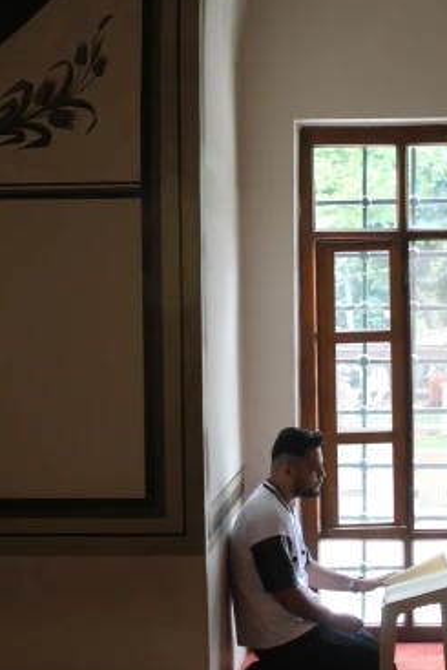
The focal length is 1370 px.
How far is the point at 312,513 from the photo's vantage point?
19.1 ft

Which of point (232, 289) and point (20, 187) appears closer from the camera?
point (20, 187)

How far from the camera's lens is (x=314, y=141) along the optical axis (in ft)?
19.0

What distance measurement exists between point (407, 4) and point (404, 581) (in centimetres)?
240

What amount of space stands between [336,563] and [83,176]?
2.38 m

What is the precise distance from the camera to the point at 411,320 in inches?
229

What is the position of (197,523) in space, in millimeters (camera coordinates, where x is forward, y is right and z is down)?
(4322, -79, 588)

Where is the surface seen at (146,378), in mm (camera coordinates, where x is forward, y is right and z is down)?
(4328, -241, 137)

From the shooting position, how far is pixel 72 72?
169 inches

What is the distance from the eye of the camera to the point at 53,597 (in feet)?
14.2

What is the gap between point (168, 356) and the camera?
4.32 meters

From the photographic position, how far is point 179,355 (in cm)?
432

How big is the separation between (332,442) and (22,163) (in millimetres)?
2154

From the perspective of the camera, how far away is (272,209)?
18.7ft

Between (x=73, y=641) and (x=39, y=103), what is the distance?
5.54 ft

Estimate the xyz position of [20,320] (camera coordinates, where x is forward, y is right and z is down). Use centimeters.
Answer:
(434, -64, -5)

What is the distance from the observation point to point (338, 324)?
5871 millimetres

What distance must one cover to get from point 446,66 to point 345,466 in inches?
68.9

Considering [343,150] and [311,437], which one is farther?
[343,150]

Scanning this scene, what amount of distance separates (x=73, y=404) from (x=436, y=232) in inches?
83.0
